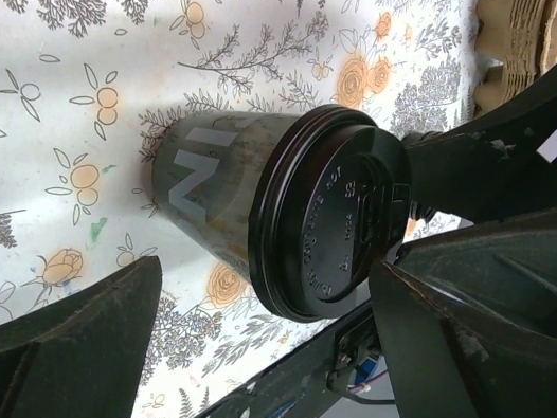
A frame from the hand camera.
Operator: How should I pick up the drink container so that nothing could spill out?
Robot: Hold its sides gently and keep it upright.
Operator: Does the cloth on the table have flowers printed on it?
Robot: Yes, it has orange flowers and grey sprigs printed on it.
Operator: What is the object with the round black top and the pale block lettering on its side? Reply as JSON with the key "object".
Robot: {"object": "lidded cup"}
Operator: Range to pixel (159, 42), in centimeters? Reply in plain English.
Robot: The camera is separated from pixel (159, 42) by 19.2 cm.
